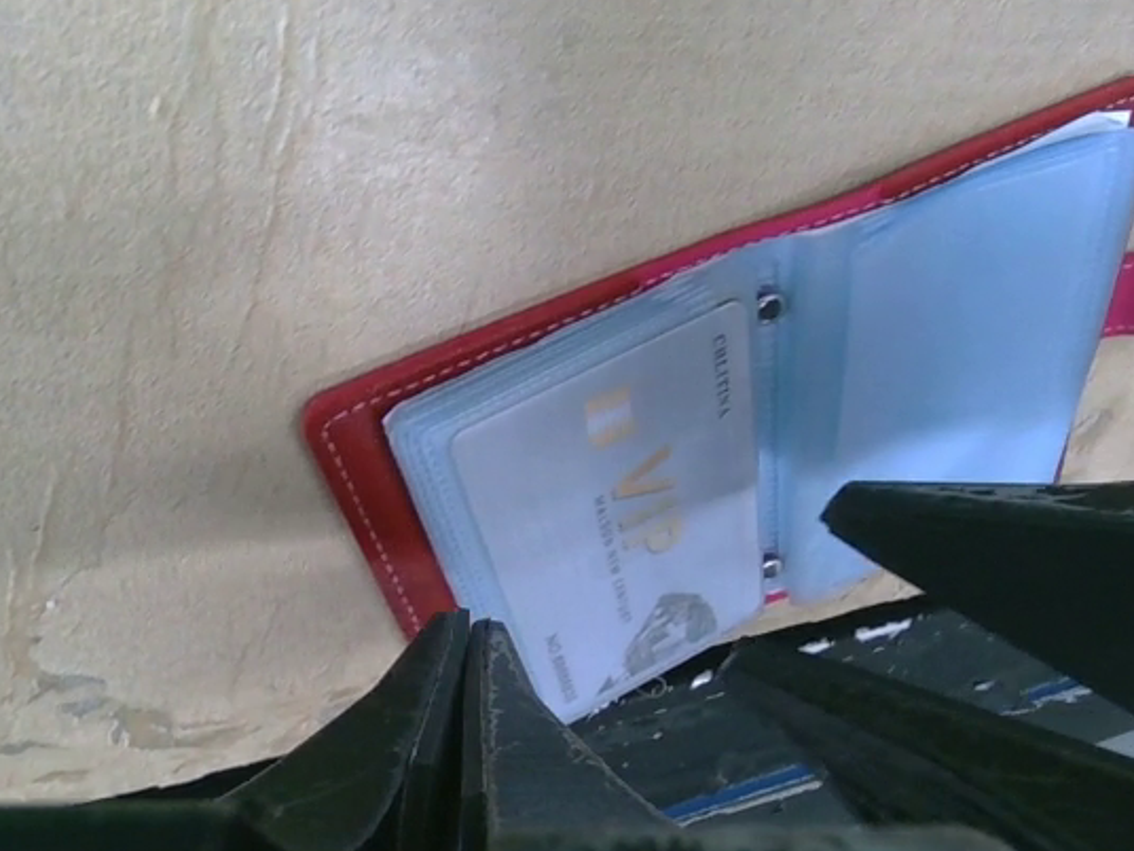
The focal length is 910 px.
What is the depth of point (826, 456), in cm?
18.1
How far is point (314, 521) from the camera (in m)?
0.16
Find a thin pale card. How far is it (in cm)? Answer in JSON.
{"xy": [606, 471], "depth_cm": 16.2}
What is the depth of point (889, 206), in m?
0.15
